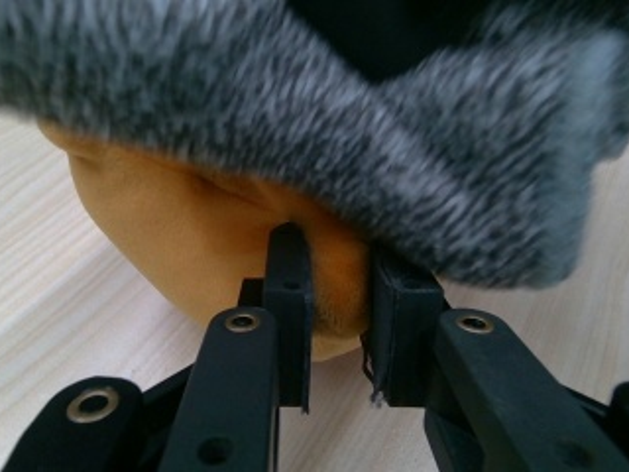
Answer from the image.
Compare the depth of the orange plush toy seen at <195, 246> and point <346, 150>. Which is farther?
the orange plush toy seen at <195, 246>
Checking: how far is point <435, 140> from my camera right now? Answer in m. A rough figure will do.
~0.07 m
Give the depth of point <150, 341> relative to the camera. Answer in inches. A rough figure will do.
~7 in
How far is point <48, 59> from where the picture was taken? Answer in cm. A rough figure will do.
~6 cm
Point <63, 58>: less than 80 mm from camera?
yep
